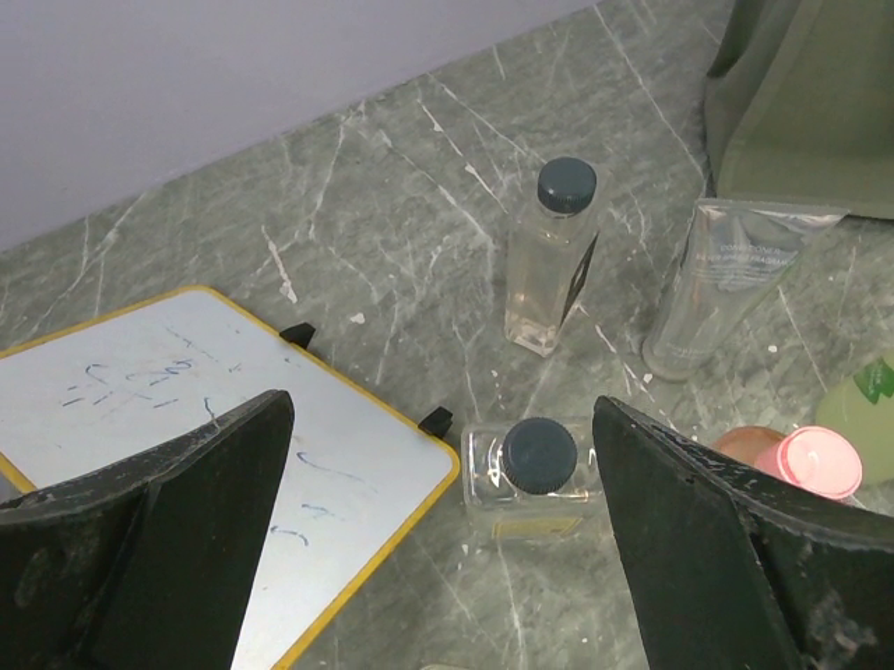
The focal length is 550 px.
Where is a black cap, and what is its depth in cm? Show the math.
Pixel: (538, 457)
Endpoints: (502, 455), (577, 455)
Size in the image = 577 − 502 = 75 px
Physical size ≈ 3.6 cm
Depth = focal length × physical size / size in the image = 550 × 3.6 / 75 = 26.4 cm
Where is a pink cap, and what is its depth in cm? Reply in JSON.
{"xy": [815, 459], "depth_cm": 22.5}
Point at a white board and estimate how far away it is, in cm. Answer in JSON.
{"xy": [98, 394], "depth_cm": 37.1}
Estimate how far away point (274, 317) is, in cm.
51.2
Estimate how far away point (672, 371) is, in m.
0.443
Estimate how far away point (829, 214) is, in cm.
29.3
